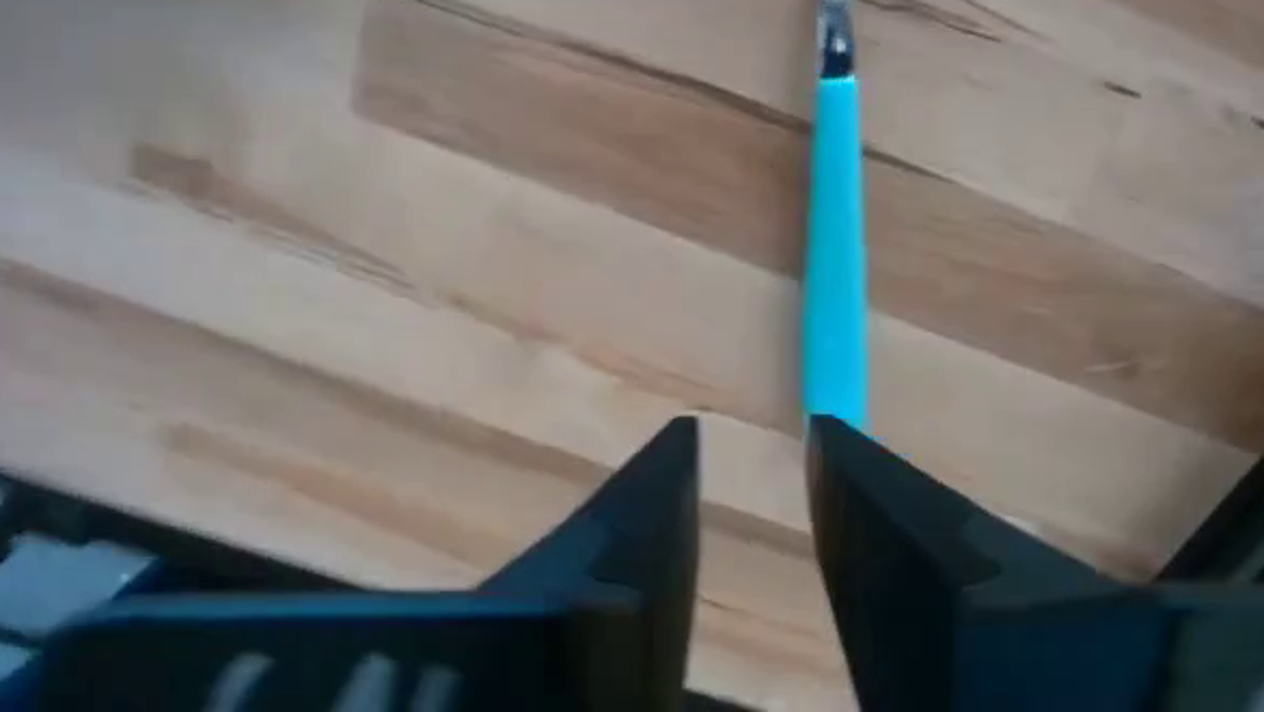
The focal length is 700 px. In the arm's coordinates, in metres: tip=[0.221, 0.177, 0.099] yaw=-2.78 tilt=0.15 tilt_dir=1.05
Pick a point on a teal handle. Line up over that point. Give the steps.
Teal handle: pixel (837, 266)
Spot straight below the gripper: (772, 224)
Gap right in the image ~ 0.020 m
Gap up in the image ~ -0.011 m
Image right, in the arm's axes = (cos(yaw), sin(yaw)) = (cos(-2.78), sin(-2.78)) = (-0.935, -0.354)
Image up, in the arm's axes = (-sin(yaw), cos(yaw)) = (0.354, -0.935)
Move = gap right * image right + gap up * image up = 0.020 * (-0.935, -0.354) + (-0.011) * (0.354, -0.935) = (-0.023, 0.003) m
Target = tip + move = (0.221, 0.177) + (-0.023, 0.003) = (0.198, 0.180) m
Distance to move = sqrt((-0.023)**2 + 0.003**2) = 0.023 m
Lined up to begin with (within 0.02 m)? 0.023 >= 0.02, so no
